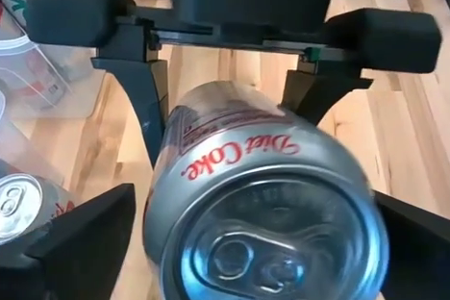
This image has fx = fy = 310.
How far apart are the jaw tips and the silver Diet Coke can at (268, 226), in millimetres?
About 31 mm.
